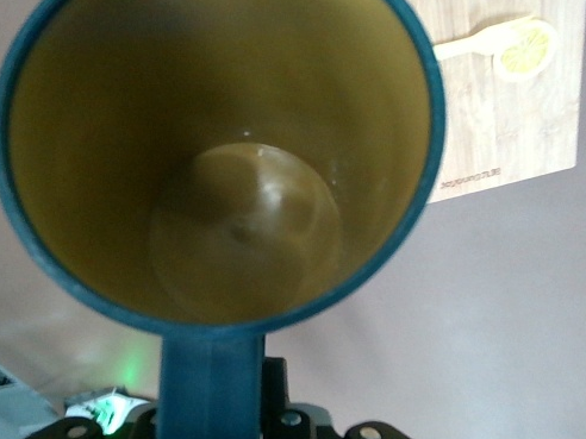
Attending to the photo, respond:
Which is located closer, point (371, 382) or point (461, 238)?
point (461, 238)

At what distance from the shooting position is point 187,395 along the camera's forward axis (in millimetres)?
87

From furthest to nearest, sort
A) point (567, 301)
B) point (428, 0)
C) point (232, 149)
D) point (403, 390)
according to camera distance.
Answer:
point (403, 390)
point (567, 301)
point (428, 0)
point (232, 149)

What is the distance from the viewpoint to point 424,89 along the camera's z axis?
0.09 meters

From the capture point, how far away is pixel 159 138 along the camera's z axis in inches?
5.57

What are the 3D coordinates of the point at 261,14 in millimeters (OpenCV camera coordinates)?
(-7, -47, 106)

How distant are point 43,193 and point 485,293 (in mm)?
741

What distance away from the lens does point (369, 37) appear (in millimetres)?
95

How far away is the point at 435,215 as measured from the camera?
0.63 m

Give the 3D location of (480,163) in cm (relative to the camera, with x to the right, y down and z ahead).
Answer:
(22.3, -6.7, 56.4)

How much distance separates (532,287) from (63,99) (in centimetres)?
76.4

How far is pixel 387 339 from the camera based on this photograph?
0.81 metres

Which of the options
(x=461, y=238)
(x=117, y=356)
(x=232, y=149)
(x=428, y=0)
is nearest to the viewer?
(x=232, y=149)

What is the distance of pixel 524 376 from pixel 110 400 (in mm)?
812

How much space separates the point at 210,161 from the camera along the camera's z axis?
0.545 ft

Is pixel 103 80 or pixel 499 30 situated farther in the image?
pixel 499 30

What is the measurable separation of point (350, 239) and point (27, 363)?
3.075ft

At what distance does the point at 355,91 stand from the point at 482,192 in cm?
54.3

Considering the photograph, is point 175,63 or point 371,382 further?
point 371,382

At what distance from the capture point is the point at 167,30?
0.11 metres

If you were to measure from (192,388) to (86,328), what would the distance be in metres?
0.80

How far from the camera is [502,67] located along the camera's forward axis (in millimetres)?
486

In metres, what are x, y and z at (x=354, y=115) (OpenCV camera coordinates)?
(0.016, -0.027, 0.121)
